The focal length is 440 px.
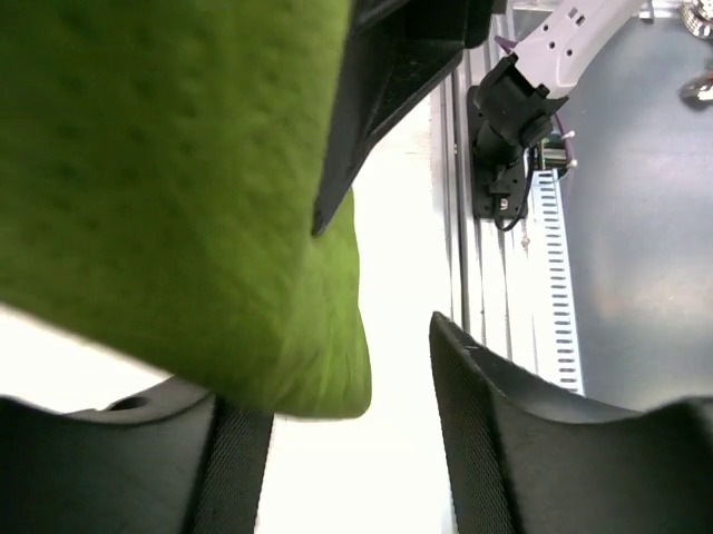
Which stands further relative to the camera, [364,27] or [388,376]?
[388,376]

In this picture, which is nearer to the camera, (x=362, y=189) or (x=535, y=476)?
(x=535, y=476)

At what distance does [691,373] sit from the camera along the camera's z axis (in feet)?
1.657

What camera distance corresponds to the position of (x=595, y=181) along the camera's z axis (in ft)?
1.895

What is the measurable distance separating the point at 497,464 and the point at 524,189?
52.7cm

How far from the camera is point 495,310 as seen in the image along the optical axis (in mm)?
520

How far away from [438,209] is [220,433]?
1.655ft

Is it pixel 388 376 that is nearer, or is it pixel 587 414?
pixel 587 414

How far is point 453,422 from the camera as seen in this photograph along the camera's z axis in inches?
4.44

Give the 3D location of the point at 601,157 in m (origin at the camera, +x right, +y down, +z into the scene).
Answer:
(0.327, -0.149, 0.589)

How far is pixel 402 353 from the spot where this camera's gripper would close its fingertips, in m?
0.366

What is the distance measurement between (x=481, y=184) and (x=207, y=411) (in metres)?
0.532

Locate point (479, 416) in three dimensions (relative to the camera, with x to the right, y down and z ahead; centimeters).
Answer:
(2.4, 3.1, 8.9)

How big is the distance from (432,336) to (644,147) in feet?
2.010

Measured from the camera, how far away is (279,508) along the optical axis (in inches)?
17.69

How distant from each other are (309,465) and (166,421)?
446 millimetres

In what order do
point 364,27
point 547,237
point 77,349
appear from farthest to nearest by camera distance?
point 547,237, point 77,349, point 364,27

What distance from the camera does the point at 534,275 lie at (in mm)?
535

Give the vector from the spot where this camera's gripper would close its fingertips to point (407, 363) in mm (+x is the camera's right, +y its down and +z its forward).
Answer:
(55, 93, 350)

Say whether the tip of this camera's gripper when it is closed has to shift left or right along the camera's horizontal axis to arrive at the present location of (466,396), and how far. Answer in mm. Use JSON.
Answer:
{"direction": "right", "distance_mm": 26}

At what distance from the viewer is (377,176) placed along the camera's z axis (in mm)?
571

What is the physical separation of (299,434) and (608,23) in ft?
1.637

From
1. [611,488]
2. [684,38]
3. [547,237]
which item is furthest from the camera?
[684,38]

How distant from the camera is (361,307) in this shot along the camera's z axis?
0.516 m

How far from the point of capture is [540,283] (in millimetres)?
532

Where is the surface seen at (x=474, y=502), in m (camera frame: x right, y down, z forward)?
(0.025, 0.052, 0.094)

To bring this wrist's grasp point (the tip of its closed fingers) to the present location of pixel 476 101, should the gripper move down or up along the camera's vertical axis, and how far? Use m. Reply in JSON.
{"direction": "up", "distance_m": 0.204}
